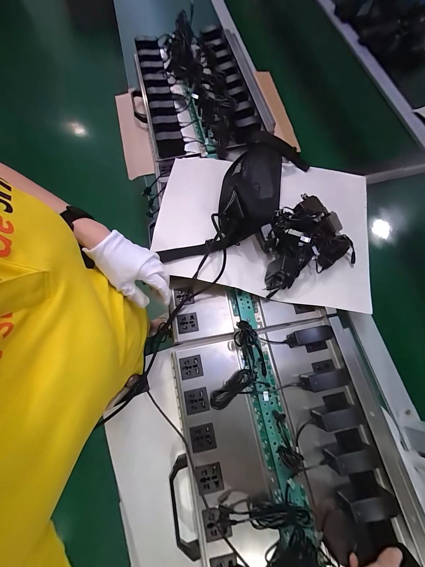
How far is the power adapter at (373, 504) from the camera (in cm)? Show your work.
Edge pixels: (339, 497), (396, 499)
True size ~ 8.8 cm
Size in the image = sqrt((396 - 339)**2 + (499 - 497)**2) = 57 px
Focal length ~ 230 px
Distance = focal length * true size / size in the image = 230 * 8.8 / 57 = 35.5 cm
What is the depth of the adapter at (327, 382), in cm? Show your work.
Edge pixels: (298, 386), (349, 376)
True size ~ 9.3 cm
Size in the image = sqrt((349 - 298)**2 + (386 - 376)**2) = 52 px
Distance = focal length * true size / size in the image = 230 * 9.3 / 52 = 41.1 cm
